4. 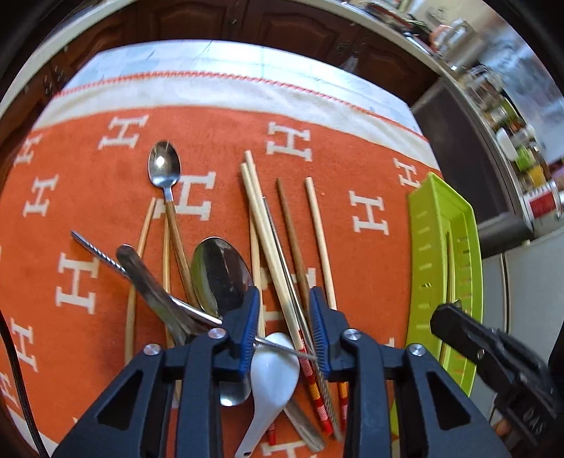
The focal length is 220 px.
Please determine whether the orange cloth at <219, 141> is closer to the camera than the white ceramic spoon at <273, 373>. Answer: nope
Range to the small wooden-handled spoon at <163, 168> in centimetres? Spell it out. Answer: fifteen centimetres
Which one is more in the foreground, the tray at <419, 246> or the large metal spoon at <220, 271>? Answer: the large metal spoon
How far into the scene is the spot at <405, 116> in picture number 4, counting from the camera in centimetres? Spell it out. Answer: thirty-three centimetres
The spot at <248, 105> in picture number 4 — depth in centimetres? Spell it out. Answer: twenty centimetres
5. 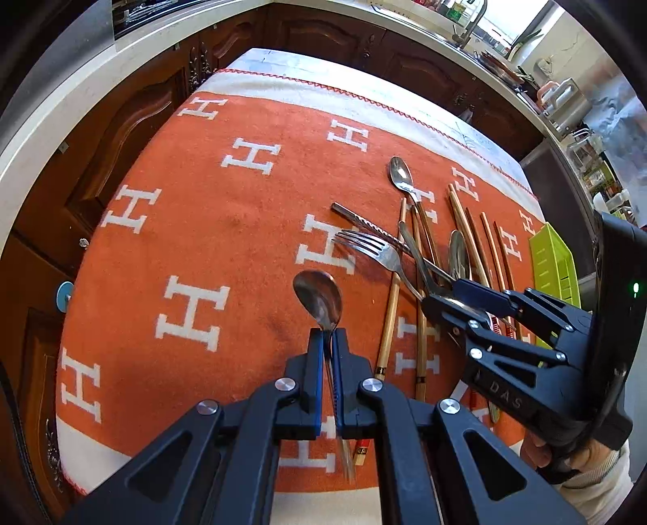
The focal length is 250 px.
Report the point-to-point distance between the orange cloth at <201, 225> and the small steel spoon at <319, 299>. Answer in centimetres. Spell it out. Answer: eleven centimetres
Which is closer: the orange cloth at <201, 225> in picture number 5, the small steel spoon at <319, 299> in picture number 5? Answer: the small steel spoon
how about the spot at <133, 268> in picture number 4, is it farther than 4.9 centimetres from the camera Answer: yep
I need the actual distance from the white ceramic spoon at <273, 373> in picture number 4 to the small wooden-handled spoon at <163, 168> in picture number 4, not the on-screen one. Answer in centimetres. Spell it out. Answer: seventeen centimetres
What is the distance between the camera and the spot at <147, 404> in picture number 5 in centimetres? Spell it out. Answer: twelve centimetres
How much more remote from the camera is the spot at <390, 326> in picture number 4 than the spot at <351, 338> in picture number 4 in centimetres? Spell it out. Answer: ten centimetres
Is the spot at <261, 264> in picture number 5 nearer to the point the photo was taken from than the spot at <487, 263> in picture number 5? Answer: yep
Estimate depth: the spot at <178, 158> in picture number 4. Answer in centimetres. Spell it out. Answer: sixteen centimetres
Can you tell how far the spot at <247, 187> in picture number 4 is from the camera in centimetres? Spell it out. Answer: sixteen centimetres
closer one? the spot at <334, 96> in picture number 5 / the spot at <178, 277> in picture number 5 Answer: the spot at <178, 277> in picture number 5
